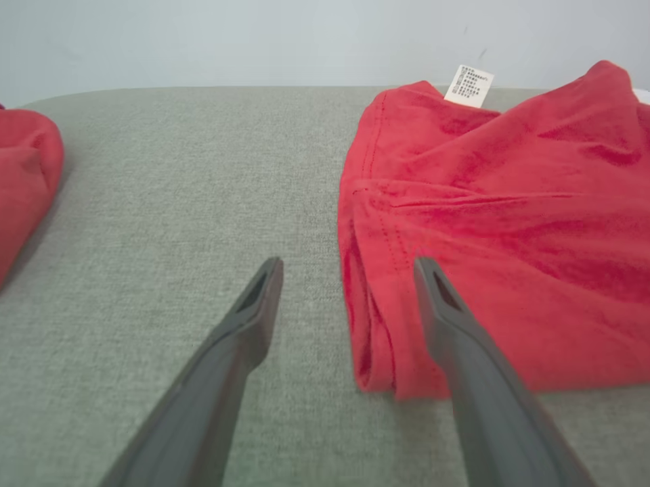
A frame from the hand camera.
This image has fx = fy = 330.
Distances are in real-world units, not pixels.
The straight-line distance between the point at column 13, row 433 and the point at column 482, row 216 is 205 mm.
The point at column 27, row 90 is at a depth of 498 mm.
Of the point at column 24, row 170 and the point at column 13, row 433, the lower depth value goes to the point at column 13, row 433.
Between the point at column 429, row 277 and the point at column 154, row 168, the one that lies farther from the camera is the point at column 154, row 168.
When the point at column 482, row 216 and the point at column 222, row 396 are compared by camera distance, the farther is the point at column 482, row 216.
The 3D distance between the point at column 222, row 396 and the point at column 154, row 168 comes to 188 mm.
